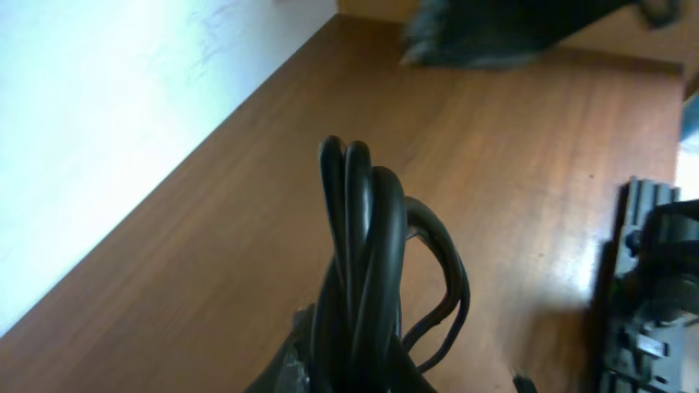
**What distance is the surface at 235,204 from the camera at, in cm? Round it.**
About 63 cm.

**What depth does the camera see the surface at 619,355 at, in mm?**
I'd estimate 386 mm.

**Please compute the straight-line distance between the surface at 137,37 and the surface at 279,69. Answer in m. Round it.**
Around 0.36 m, point to point.

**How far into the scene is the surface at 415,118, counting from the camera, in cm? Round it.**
70 cm.

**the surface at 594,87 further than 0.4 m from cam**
yes

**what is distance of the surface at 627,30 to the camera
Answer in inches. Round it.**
28 in.

